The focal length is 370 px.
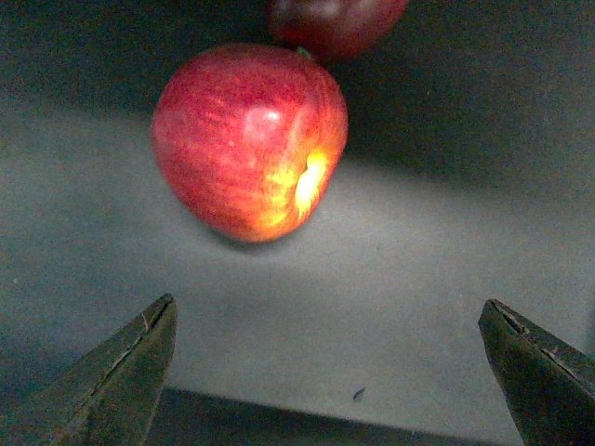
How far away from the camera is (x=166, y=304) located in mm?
92

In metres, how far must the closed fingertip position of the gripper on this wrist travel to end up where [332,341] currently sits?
0.109

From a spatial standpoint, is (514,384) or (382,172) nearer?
(514,384)

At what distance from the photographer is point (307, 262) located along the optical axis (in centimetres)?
20.0

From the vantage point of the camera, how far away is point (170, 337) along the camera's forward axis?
0.316ft

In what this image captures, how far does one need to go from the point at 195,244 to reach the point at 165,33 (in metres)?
0.112

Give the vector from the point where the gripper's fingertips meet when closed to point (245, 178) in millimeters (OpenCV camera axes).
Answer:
(-25, -39, 25)

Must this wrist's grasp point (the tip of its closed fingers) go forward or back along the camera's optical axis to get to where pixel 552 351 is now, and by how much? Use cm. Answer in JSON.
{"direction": "back", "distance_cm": 2.4}

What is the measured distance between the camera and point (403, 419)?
0.667 ft

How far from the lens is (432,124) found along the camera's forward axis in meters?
0.204

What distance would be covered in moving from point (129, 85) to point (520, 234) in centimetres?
22.9

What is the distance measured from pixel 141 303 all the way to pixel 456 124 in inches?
7.74

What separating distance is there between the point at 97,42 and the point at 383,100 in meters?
0.154

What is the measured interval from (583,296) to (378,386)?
12.9cm

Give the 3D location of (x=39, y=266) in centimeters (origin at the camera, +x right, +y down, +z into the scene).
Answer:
(-13.5, 2.0, 19.1)

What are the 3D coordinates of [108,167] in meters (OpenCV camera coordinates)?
(-0.100, -0.031, 0.194)

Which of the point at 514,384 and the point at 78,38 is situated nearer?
the point at 514,384

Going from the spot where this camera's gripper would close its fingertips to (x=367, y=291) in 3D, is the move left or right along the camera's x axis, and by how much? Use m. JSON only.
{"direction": "right", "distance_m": 0.030}

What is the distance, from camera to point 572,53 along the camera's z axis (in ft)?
0.686

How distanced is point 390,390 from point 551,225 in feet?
0.432

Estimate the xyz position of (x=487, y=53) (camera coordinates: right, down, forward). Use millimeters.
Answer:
(106, -97, 205)

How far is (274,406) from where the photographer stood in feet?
0.650

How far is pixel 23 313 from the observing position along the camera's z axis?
7.48 inches

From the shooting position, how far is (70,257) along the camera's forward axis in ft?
0.632
